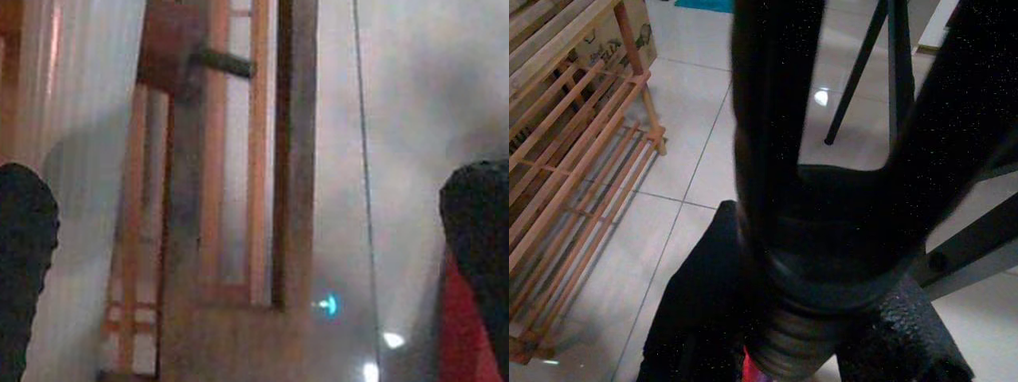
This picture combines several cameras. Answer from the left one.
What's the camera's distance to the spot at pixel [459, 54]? Approximately 64.9 cm
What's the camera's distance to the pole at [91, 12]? Approximately 11.2 cm
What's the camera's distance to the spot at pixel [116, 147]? Approximately 12.5 cm
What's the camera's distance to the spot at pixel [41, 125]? Approximately 11.5 cm
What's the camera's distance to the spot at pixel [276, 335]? Approximately 15.0 cm
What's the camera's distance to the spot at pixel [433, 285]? Approximately 63.0 cm
